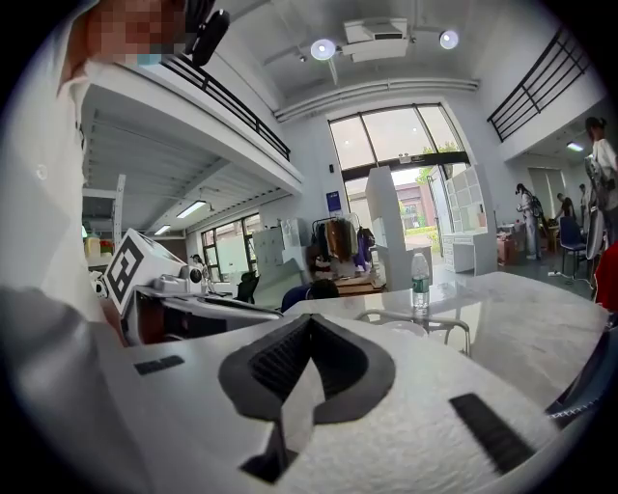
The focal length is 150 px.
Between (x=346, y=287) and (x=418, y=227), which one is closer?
(x=346, y=287)

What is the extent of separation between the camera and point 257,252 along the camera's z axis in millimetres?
3500

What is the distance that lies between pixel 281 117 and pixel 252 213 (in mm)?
2960

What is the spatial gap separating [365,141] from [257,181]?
2.91 m

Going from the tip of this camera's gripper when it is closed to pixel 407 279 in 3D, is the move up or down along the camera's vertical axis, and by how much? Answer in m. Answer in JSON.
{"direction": "down", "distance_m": 0.439}

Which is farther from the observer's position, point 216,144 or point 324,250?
point 324,250

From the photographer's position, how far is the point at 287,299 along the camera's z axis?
120.5 cm

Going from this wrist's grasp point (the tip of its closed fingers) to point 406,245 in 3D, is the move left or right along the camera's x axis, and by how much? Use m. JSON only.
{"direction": "right", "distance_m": 1.208}

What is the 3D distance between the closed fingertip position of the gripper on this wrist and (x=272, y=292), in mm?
3221

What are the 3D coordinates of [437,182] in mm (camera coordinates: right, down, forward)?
(3165, -1466, 2836)

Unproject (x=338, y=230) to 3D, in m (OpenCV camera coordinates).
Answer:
(0.551, -0.229, 2.983)

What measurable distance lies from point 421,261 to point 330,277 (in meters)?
2.70

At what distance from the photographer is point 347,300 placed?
68.9 centimetres

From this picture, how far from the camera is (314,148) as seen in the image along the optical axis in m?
3.43

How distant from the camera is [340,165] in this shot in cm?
336.7

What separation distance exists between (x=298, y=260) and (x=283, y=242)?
57.8 cm

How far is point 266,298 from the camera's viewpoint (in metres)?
3.00

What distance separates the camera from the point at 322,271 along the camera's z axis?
3.15 m

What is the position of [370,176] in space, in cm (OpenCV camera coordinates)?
(83.8, -93.5, 191.0)

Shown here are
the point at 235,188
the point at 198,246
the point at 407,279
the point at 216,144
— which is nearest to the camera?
the point at 216,144

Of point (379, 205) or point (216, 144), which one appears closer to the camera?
point (216, 144)

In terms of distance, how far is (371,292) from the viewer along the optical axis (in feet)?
6.72

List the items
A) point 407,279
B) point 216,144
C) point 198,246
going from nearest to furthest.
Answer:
1. point 216,144
2. point 407,279
3. point 198,246

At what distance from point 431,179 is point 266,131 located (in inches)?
168.82

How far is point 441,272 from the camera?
2.36 meters

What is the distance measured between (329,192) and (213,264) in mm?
5083

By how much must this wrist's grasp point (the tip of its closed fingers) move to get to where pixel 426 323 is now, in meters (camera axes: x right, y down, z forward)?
(0.365, 0.207, 0.244)
